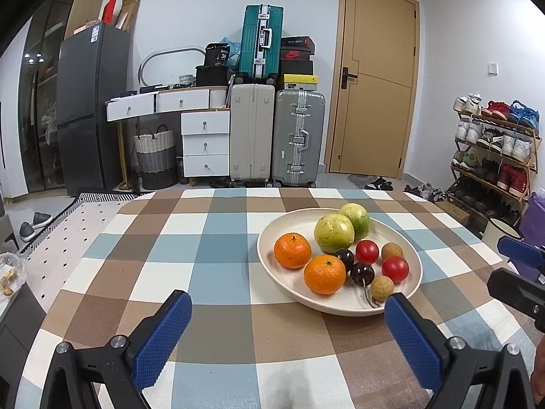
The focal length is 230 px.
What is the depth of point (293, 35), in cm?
165.7
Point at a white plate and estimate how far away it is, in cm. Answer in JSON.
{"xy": [349, 301], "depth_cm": 24.6}
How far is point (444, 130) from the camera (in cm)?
180.8
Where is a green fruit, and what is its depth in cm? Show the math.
Position in the image: (334, 231)
Endpoints: (315, 239), (352, 225)
Span in pixels = √((352 − 315)² + (239 − 225)²) = 40 px
True span ≈ 5.3 cm
Distance from the camera = focal length × true span / span in pixels = 230 × 5.3 / 40 = 30.5 cm
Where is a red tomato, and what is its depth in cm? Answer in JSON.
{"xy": [368, 253], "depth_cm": 29.0}
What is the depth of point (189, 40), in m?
1.496
